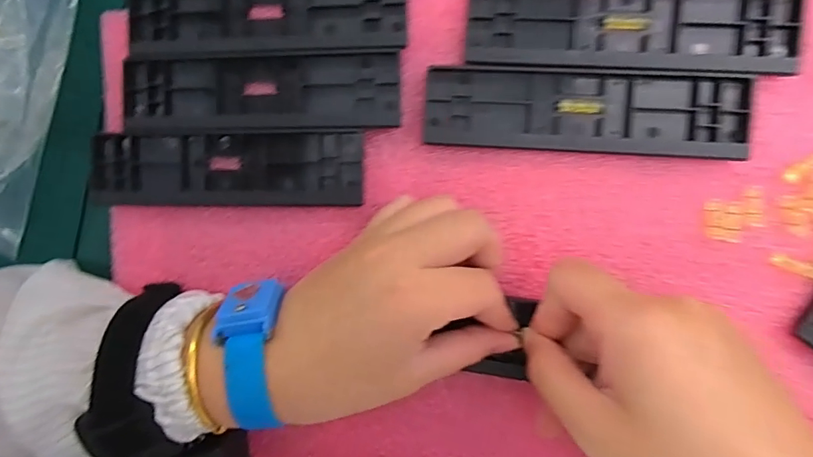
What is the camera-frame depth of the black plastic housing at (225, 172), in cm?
27.4
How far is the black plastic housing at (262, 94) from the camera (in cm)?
27.0
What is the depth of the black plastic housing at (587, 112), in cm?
24.6
